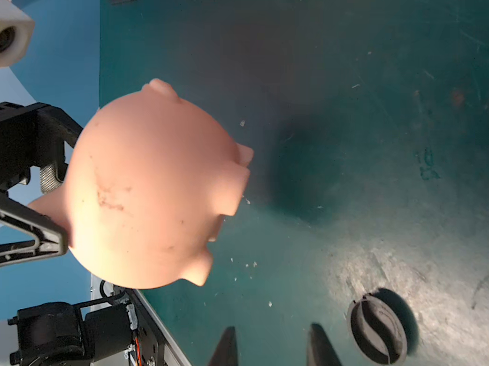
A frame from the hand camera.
How wide does the plug measure? Reply in plain English.
The breadth of the plug is about 38 millimetres.
camera to the plug distance pls
Reply in plain English.
In camera coordinates, the plug has a depth of 176 millimetres.
